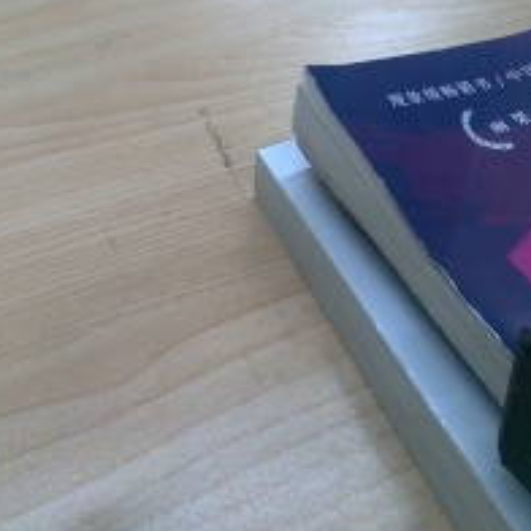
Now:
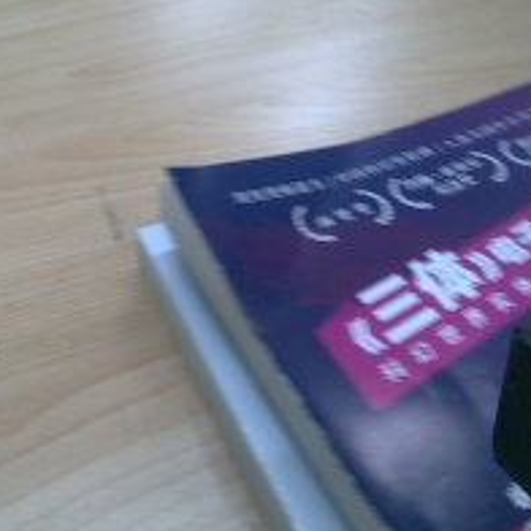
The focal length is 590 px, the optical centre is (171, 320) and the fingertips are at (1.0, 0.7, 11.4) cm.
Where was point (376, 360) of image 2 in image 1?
out of view
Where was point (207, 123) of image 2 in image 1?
[318, 33]
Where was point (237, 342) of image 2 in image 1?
[400, 272]
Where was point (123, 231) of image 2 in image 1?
[232, 157]
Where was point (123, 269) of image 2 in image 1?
[236, 198]
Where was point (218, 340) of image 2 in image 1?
[370, 270]
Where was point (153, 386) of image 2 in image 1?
[282, 328]
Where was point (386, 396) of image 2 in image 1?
out of view
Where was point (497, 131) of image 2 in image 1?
out of view
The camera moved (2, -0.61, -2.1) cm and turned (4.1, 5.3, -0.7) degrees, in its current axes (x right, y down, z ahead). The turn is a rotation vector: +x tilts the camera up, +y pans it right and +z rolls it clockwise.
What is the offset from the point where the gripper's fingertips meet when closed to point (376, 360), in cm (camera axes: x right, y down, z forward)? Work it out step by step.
Same point in image 1: out of view, so can't triangulate
Depth ≈ 13.8 cm
Right of the camera = (x - centre x) × depth / focal length = (376 - 171) × 13.8 / 590 = 4.8 cm
Down from the camera = (y - centre y) × depth / focal length = (360 - 320) × 13.8 / 590 = 0.9 cm
Offset = (right, down, depth) - fingertips = (4.8, 0.9, 13.8) - (1.0, 0.7, 11.4) = (3.8, 0.2, 2.4) cm
Is that point where the fingertips would close? no
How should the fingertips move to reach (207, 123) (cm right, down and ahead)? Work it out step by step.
Same point in image 1: (318, 33)
Lens distortion: small
Corrected for the turn = (318, 33) rotated by (-4.1, -5.3, 0.7) degrees = (261, 90)
Parallax in x = 261 - 207 = 54 px
Pixels from centre = 261 - 171 = 90 px
Depth = (focal length × move right - pixels from centre × move ahead) / parallax = (590 × 2 - 90 × (-2.1)) / 54 = (1180 - (-189)) / 54 = 1369 / 54 = 25.4 cm
Right of the camera = (x - centre x) × depth / focal length = (207 - 171) × 25.4 / 590 = 1.5 cm
Down from the camera = (y - centre y) × depth / focal length = (123 - 320) × 25.4 / 590 = -8.5 cm
Offset = (right, down, depth) - fingertips = (1.5, -8.5, 25.4) - (1.0, 0.7, 11.4) = (0.5, -9.2, 14.0) cm
Is that point where the fingertips would close? no
